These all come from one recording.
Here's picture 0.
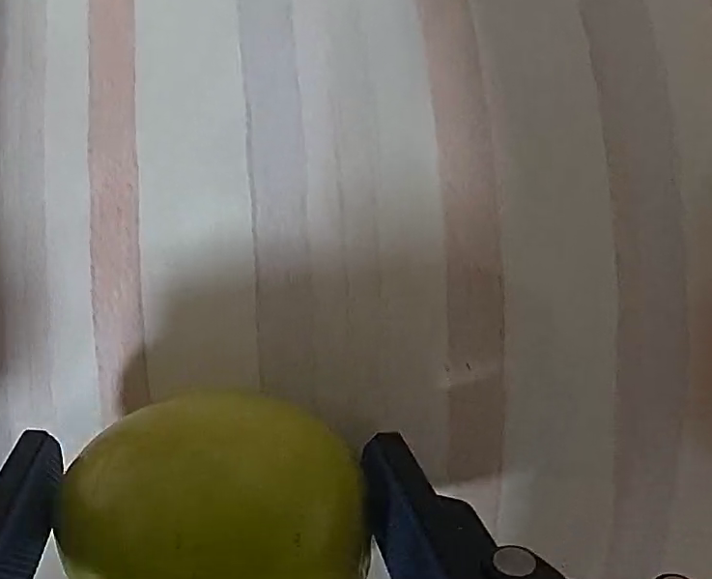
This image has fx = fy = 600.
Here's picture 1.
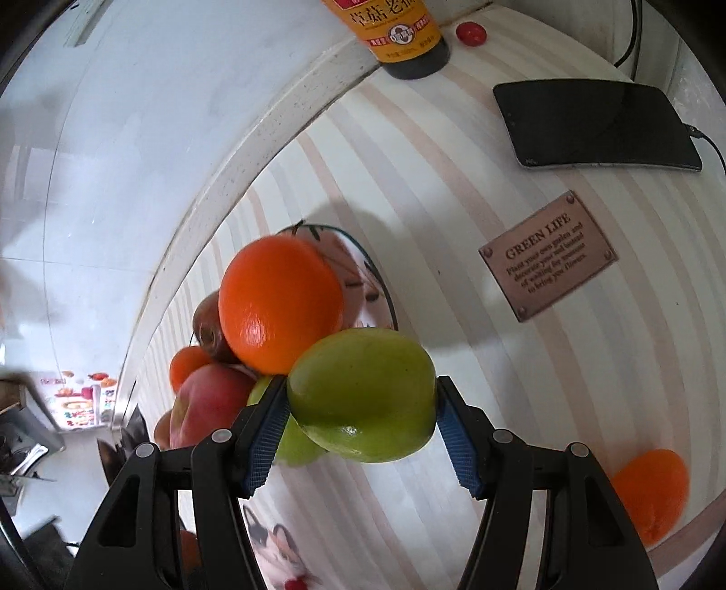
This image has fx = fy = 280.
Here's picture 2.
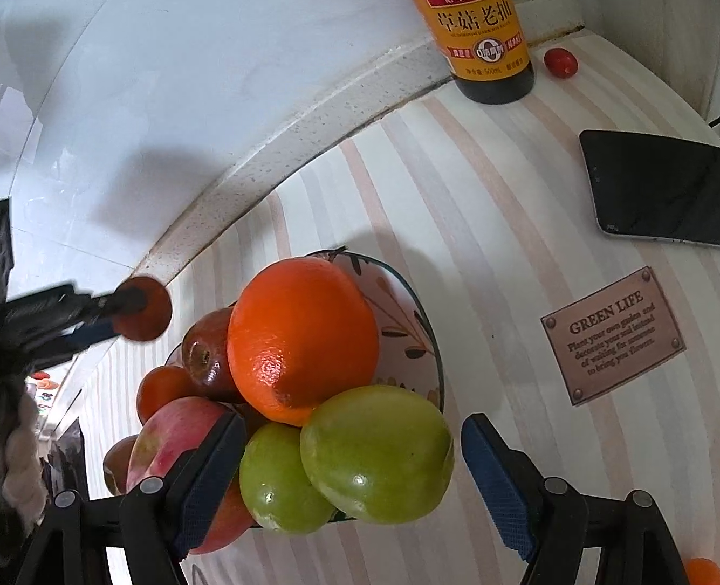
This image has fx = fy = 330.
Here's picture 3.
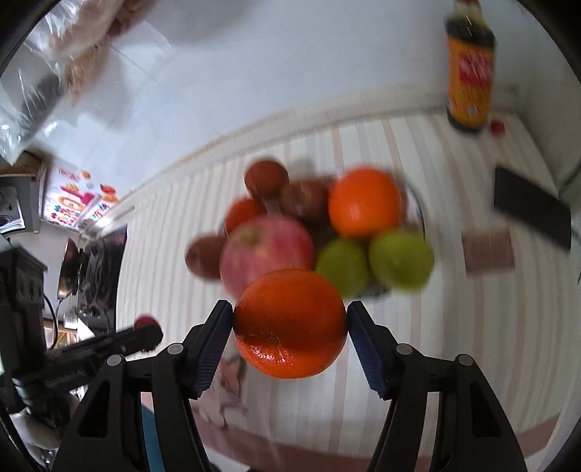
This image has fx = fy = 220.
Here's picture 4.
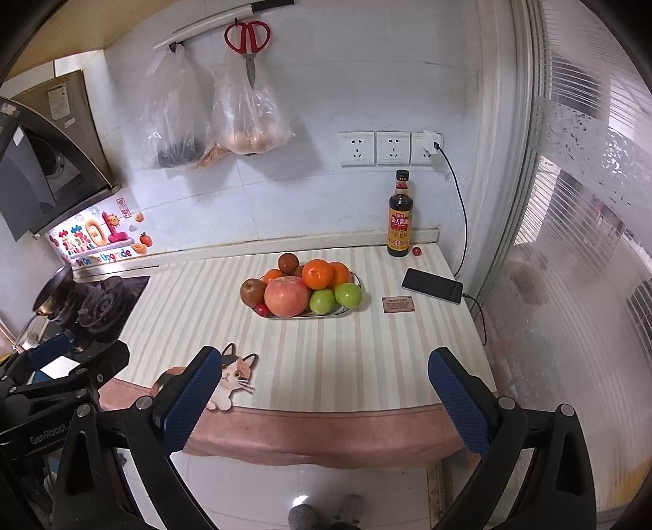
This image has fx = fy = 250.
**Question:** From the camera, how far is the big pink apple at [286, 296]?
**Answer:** 20.3 in.

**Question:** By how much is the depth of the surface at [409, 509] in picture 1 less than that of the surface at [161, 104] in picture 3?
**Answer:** 4.4 in.

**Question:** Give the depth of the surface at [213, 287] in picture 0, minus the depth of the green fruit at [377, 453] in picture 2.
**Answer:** 1.1 in.

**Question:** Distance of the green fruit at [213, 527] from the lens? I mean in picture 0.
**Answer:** 3.2 in.

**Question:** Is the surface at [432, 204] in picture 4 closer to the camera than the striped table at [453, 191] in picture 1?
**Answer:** No.

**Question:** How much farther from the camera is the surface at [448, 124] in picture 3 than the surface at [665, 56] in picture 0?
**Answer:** 4.7 in.

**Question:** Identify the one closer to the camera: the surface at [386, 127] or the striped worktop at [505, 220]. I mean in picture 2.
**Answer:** The striped worktop at [505, 220].

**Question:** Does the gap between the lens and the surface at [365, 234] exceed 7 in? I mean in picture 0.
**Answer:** No.

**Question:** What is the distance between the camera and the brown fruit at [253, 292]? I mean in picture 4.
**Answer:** 21.6 in.

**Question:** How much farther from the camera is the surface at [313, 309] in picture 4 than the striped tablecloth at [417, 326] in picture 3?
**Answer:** 13.2 in.

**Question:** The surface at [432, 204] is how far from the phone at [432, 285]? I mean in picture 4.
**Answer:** 9.3 in.

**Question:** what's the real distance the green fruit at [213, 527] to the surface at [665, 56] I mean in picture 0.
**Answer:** 5.2 in.

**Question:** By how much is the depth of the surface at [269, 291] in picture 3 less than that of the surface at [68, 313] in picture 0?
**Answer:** 0.9 in.

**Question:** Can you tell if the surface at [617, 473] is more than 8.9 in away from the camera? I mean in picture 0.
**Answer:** No.

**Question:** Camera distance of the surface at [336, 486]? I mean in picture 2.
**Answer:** 3.9 in.

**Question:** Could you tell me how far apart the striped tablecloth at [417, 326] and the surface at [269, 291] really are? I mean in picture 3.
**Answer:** 7.5 in.

